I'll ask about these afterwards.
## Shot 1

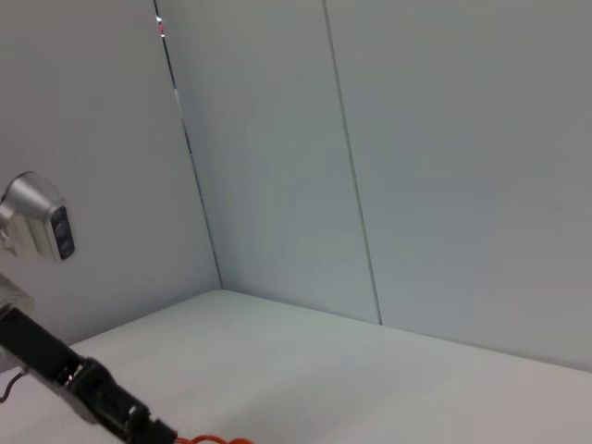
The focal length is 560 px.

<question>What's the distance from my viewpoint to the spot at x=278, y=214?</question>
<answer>75 cm</answer>
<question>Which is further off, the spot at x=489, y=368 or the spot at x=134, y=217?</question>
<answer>the spot at x=134, y=217</answer>
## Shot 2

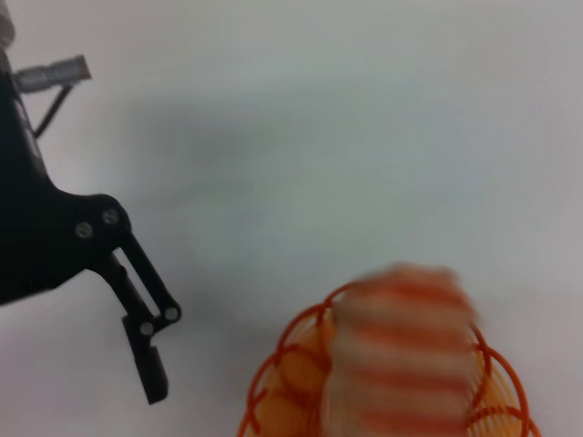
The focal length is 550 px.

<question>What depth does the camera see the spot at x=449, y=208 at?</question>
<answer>34 cm</answer>
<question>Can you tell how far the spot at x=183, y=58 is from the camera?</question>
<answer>40 cm</answer>
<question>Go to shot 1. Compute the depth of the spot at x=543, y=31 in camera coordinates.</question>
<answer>42 cm</answer>
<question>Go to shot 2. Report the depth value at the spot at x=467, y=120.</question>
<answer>37 cm</answer>
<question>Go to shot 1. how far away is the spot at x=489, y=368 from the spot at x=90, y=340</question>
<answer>57 cm</answer>
